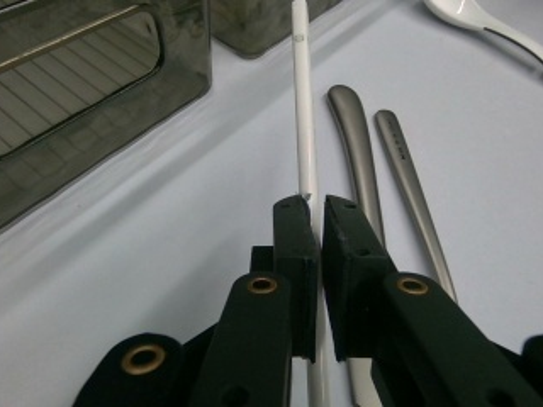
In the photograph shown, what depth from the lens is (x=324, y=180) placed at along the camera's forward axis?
18.6cm

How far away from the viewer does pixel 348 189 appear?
185mm

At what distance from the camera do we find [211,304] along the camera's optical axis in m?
0.15

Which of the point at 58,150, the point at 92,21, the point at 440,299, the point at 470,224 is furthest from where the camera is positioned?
the point at 470,224

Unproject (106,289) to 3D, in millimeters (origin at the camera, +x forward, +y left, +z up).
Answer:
(149, 66, -34)

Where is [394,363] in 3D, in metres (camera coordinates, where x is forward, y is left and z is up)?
(0.068, -0.023, -0.030)

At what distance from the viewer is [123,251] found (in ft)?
0.52

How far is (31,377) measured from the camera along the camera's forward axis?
131mm

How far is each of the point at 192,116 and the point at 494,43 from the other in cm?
22.5

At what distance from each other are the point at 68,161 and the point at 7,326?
6.9 cm

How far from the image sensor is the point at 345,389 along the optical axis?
123 millimetres

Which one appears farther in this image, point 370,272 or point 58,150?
point 58,150

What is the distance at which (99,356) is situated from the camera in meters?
0.14

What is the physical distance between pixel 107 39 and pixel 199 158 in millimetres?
105

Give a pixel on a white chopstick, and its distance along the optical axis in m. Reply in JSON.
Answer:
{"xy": [304, 102], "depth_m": 0.128}

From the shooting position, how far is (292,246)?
3.15 inches

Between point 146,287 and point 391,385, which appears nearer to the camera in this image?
point 391,385

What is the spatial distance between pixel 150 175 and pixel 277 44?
124 mm
